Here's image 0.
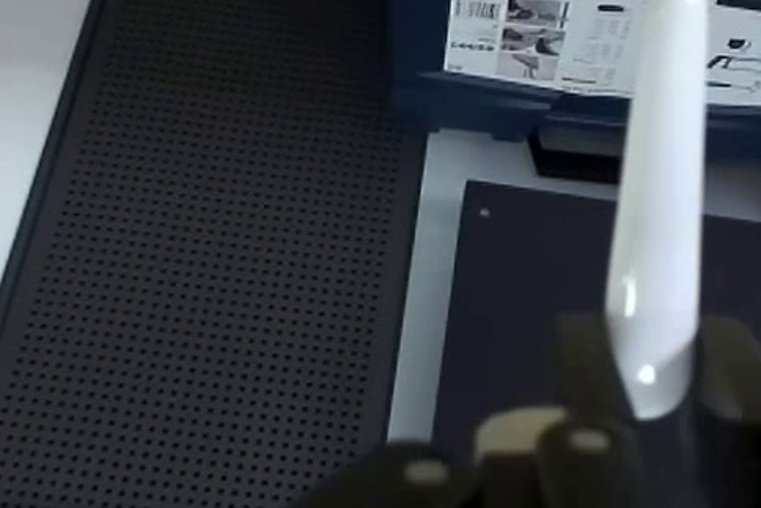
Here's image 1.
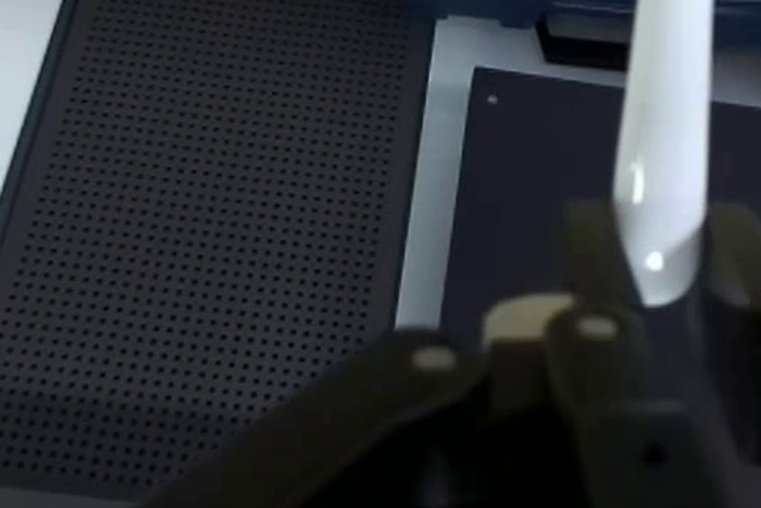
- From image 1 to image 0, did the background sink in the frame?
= yes
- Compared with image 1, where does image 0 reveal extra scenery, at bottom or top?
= top
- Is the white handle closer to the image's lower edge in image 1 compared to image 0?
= no
